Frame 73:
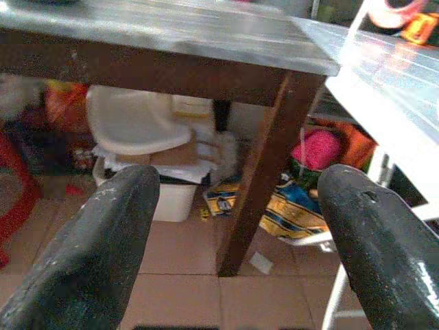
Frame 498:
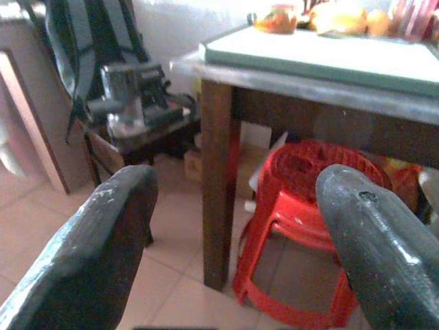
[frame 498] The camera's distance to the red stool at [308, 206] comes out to 0.577 m.
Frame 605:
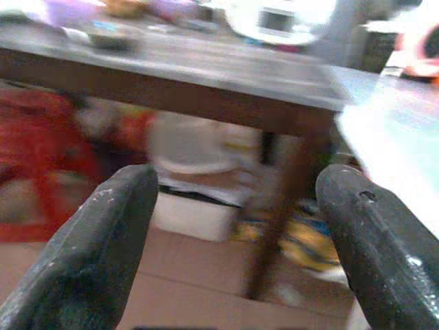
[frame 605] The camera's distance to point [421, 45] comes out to 0.712 m.
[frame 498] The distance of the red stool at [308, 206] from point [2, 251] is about 1.102 m.
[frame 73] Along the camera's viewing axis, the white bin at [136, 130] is 0.904 m out.
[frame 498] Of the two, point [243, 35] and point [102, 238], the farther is point [243, 35].
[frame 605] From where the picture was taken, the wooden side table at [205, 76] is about 0.503 m away.
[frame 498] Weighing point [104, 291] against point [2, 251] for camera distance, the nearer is point [104, 291].
